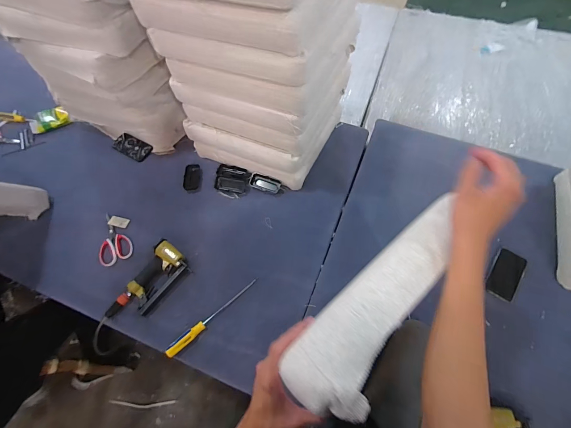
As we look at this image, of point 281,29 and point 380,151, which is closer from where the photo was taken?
point 281,29

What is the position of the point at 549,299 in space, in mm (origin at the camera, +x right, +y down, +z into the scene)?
(766, 248, 837)

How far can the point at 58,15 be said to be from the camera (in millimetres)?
786

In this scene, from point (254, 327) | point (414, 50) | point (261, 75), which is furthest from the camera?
point (414, 50)

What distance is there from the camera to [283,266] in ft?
2.987

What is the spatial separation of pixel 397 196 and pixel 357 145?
0.278m

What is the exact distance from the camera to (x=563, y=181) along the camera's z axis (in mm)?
1002

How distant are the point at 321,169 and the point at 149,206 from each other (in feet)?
2.127

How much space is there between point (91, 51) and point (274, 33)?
57.3 centimetres

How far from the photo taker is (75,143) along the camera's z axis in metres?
1.239

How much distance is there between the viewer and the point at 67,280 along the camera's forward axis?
2.971ft

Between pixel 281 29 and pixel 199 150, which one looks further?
pixel 199 150

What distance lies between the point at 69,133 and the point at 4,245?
53.8 centimetres

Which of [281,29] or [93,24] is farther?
[93,24]

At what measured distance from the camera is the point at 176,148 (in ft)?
3.872

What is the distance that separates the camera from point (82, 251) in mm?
964

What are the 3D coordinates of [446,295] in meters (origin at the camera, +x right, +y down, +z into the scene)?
(0.231, 0.118, 0.415)

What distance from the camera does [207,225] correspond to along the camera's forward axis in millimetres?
984

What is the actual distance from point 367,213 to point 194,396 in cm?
124.1

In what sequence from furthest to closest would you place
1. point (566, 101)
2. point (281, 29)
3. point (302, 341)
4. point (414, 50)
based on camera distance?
1. point (414, 50)
2. point (566, 101)
3. point (281, 29)
4. point (302, 341)

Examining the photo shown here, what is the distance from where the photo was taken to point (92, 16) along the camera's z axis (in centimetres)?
76.1

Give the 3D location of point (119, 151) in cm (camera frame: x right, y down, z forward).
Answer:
(-69.0, -26.0, 120.2)

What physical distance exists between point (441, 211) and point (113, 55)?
959mm
